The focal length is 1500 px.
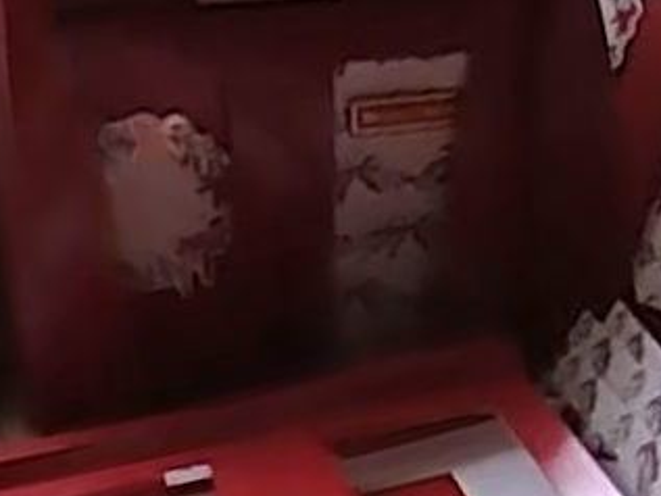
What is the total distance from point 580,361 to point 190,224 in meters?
0.153

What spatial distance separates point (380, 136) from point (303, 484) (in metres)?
0.171

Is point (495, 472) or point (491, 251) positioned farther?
point (491, 251)

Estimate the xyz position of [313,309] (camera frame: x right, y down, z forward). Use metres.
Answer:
(-0.007, 0.024, 0.595)

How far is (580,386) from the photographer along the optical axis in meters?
0.528

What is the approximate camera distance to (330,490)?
17.85 inches

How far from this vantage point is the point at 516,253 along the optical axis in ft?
1.956

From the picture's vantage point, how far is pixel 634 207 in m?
0.615

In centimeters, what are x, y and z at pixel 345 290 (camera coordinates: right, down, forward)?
(0.6, 1.7, 59.6)

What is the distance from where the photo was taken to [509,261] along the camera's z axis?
0.597m

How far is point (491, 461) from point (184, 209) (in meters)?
0.159

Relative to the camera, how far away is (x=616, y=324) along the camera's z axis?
0.534 m

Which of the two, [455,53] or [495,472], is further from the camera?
[455,53]

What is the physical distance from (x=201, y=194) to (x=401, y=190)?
3.15 inches

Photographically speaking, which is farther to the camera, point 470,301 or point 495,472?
point 470,301

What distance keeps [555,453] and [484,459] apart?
2.3 cm

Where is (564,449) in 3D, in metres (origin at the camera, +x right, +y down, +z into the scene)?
(0.074, 0.064, 0.481)

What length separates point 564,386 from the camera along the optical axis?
538 mm

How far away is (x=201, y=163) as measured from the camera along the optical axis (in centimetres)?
56.2

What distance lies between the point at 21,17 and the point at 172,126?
6.7 centimetres

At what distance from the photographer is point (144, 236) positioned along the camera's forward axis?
1.855 ft
